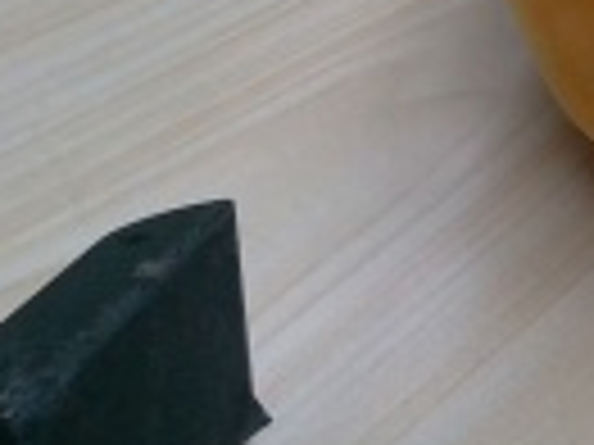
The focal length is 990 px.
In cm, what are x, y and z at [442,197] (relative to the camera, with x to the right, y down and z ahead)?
(3.0, -0.5, 20.4)

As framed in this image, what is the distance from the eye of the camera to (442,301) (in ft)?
0.615

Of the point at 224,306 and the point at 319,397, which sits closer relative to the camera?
the point at 224,306

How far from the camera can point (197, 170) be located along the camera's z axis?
0.214 m

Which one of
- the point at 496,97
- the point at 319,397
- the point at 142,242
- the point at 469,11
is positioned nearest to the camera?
the point at 142,242

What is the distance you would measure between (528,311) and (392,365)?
0.028 m

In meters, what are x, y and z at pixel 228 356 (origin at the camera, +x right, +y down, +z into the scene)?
(-0.006, 0.012, 0.094)

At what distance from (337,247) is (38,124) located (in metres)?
0.071

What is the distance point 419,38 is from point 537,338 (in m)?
0.087

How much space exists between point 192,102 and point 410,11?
0.188 feet

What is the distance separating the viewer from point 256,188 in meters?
0.210

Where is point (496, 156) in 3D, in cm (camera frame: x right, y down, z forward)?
(4.3, -1.4, 21.0)

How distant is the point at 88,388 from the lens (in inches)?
2.92

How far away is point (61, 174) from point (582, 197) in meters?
0.106

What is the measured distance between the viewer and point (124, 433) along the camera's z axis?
7.8cm

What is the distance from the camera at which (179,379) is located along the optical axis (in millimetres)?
85

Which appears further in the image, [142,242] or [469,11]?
[469,11]

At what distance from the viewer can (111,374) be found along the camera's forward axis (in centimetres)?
7.7

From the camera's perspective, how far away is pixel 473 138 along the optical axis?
0.214 m

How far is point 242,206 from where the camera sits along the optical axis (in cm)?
20.7

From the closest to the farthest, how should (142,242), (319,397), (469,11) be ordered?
(142,242) → (319,397) → (469,11)

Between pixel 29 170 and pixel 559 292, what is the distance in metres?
0.109
